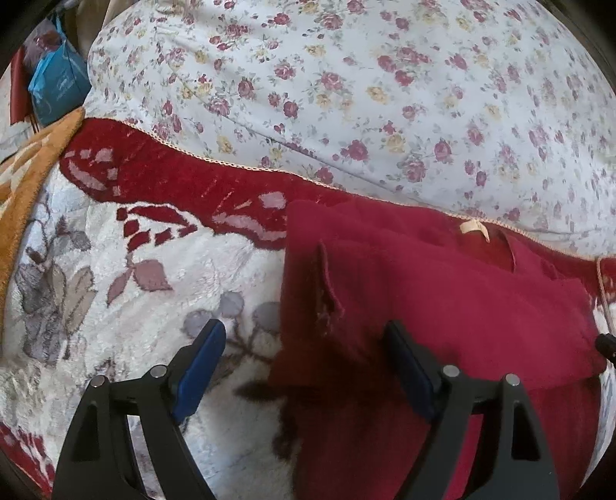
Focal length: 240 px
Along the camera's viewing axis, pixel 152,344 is 12.8 centimetres out.
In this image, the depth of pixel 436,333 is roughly 11.4 centimetres.
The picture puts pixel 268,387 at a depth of 11.8 centimetres.
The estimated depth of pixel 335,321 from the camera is 11.7 centimetres.
